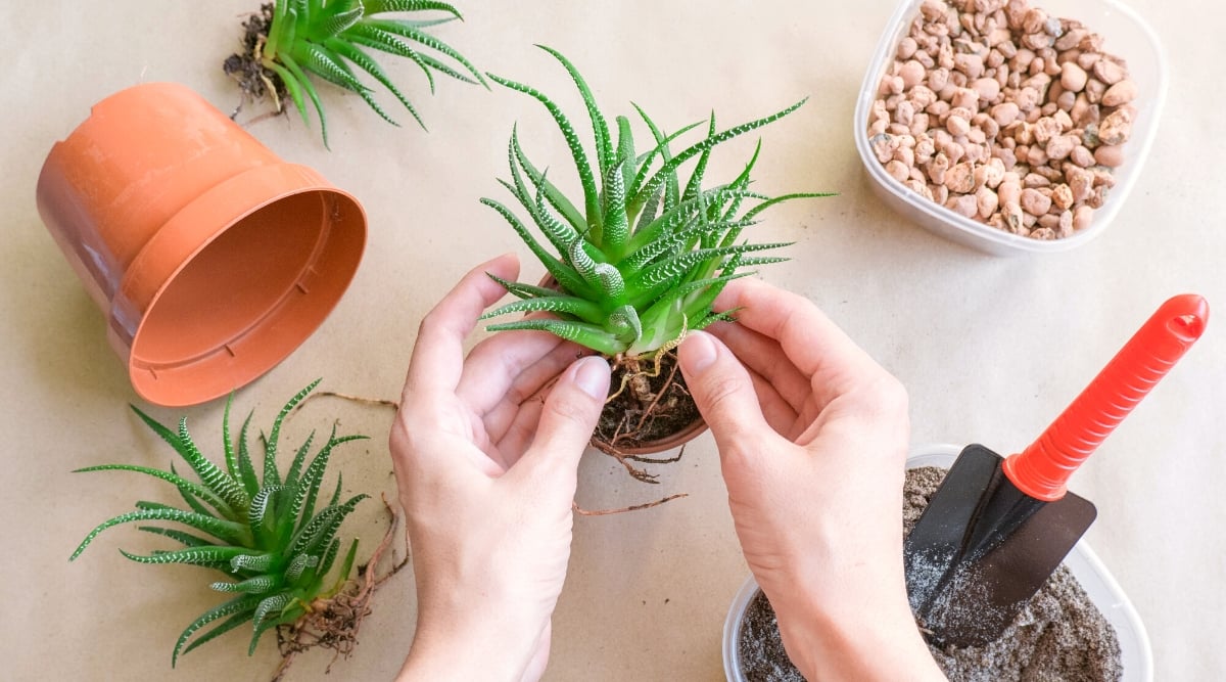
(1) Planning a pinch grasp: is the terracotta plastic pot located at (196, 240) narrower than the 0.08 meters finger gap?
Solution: no
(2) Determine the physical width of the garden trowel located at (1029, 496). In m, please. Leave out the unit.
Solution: 0.064
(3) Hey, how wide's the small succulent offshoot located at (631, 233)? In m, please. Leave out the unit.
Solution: 0.154
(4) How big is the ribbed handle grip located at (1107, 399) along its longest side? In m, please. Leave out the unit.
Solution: 0.101
